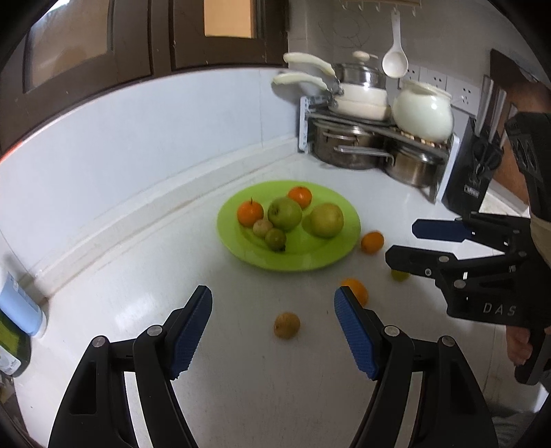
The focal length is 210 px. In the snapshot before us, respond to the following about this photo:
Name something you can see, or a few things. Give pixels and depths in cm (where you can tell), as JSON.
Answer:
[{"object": "orange", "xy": [356, 290]}, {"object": "small brown fruit", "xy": [287, 325], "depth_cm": 18.9}, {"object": "white tabletop", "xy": [241, 379], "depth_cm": 16.6}]

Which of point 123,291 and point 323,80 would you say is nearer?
point 123,291

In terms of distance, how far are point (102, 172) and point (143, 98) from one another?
136mm

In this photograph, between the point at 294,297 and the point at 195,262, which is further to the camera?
the point at 195,262

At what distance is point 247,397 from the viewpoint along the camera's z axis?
15.2cm

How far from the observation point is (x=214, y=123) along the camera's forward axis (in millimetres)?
367

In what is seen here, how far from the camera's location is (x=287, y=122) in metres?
0.516

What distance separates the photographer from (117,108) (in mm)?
215

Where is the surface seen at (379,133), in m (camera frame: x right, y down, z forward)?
(0.259, -0.244, 0.429)

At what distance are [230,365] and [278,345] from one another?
53mm

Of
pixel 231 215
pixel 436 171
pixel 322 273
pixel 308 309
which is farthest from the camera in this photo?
pixel 436 171

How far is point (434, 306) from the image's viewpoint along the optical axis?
0.679ft

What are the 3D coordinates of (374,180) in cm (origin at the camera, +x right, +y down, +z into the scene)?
(24.3, -12.9, 46.0)

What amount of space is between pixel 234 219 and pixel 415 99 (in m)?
0.435

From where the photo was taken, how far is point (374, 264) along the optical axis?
0.269 m

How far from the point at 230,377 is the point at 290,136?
1.859ft

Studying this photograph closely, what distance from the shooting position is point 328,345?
7.49 inches

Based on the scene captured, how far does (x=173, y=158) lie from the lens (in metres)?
0.340
